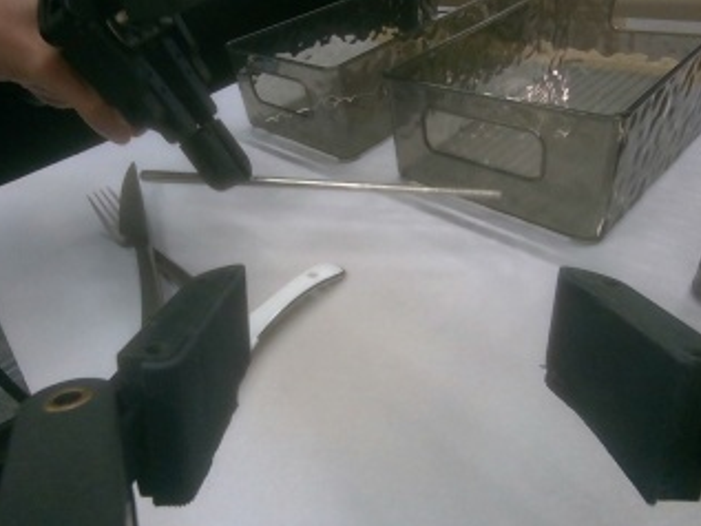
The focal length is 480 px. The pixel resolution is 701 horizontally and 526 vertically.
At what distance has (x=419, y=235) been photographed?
30.2cm

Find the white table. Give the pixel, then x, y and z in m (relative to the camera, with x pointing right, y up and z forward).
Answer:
(419, 330), at (0.035, -0.034, 0.244)

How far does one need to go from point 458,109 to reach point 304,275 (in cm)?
13.2

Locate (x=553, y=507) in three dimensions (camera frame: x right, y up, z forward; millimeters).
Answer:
(73, -88, 171)

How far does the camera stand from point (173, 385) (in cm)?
6.5

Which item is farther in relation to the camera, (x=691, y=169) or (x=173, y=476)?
(x=691, y=169)

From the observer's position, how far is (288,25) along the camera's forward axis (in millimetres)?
464

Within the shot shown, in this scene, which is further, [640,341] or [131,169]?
[131,169]

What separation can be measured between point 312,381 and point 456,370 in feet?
0.224

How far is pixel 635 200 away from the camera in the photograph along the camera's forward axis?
0.282m

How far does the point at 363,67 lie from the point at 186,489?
338 millimetres

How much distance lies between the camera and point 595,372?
0.088m

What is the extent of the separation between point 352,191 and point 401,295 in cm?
11.7

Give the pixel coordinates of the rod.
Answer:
(374, 186)

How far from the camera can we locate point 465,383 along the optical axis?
216 millimetres

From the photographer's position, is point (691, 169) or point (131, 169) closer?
point (691, 169)

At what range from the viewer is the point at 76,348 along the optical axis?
0.919 ft

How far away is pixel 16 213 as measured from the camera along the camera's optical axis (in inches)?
16.63

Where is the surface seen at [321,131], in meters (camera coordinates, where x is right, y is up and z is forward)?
(-0.023, 0.106, 0.389)
